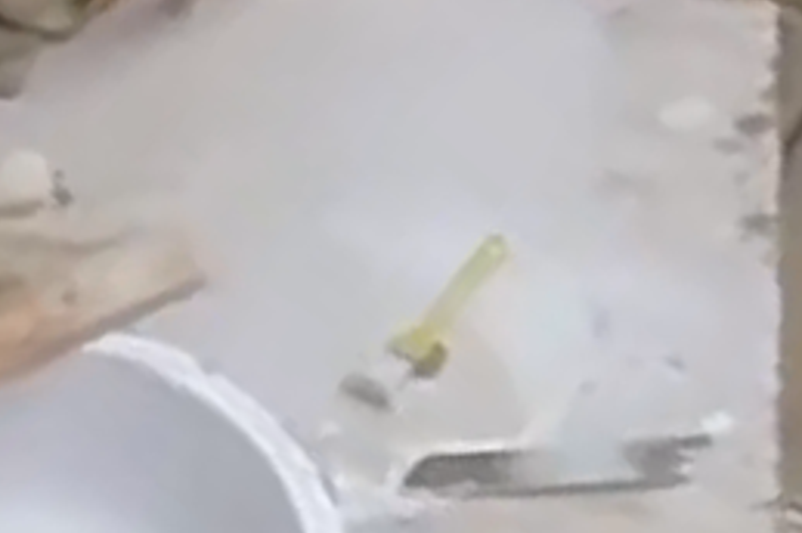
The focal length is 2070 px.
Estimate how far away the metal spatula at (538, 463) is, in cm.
71.7
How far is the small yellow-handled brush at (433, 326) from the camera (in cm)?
78.6
